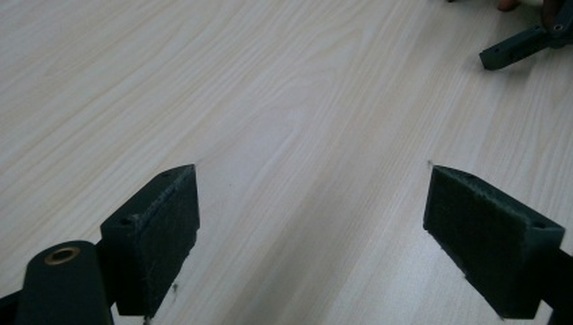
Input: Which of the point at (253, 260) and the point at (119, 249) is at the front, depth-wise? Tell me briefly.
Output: The point at (119, 249), it seems.
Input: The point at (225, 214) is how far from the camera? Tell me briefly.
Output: The point at (225, 214) sits about 18.6 cm away.
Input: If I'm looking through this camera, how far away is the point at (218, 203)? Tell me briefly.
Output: It's 18.9 cm away.
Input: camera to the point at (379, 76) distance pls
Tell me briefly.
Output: Roughly 24.3 cm from the viewpoint.
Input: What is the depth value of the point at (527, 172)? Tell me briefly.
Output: About 20.7 cm.
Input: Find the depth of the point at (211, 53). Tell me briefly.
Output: It's about 24.8 cm away.
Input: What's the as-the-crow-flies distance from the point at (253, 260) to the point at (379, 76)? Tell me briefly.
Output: About 17.6 cm apart.
